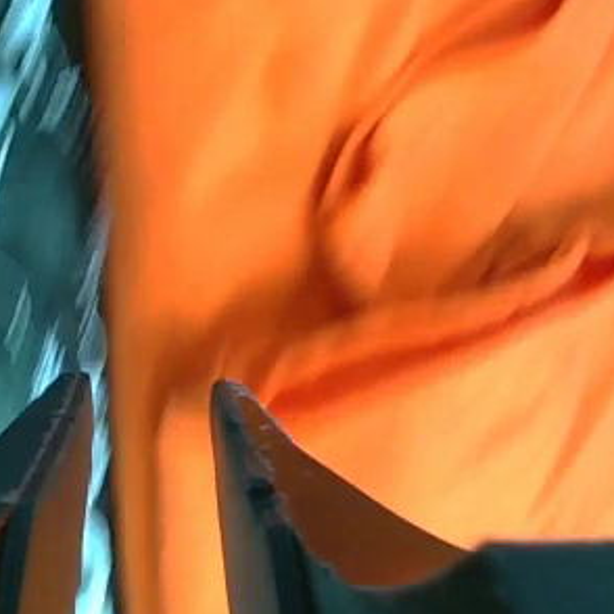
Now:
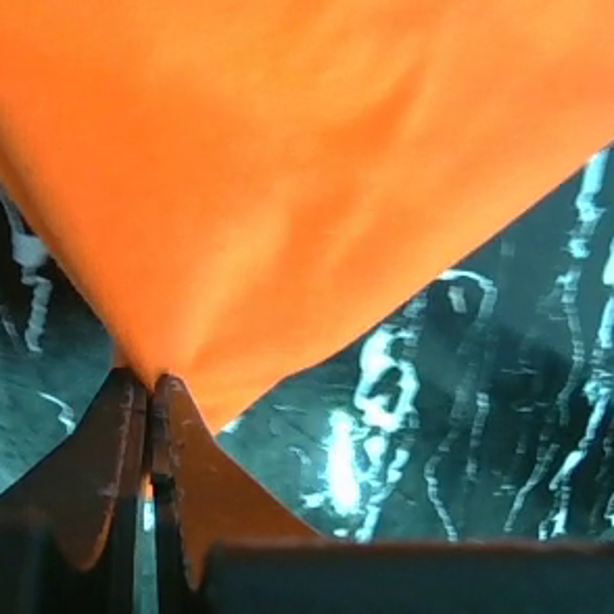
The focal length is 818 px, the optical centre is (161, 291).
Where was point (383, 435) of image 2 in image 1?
out of view
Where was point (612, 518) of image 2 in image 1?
out of view
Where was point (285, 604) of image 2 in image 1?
on the gripper
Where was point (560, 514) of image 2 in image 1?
out of view
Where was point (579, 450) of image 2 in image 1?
out of view
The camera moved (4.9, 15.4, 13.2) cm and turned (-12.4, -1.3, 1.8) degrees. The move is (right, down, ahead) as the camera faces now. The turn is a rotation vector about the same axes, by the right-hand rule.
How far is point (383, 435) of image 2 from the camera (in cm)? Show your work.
Match in image 1: out of view, so can't triangulate
Estimated depth ≈ 26.5 cm
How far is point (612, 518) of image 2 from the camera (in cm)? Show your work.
Match in image 1: out of view, so can't triangulate
Estimated depth ≈ 42.0 cm
